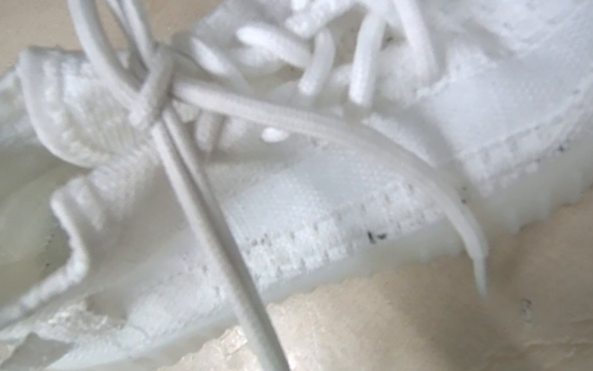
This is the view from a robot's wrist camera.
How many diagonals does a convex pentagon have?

A convex pentagon has five diagonals.

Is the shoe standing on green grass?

No, it isn't.

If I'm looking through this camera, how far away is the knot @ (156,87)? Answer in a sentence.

The knot @ (156,87) appears at a camera distance of 8.2 centimeters.

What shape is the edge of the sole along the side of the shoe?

Wavy, with small ridges

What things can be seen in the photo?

A white shoe with tied laces on a beige surface.

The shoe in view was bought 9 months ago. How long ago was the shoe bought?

9 months ago

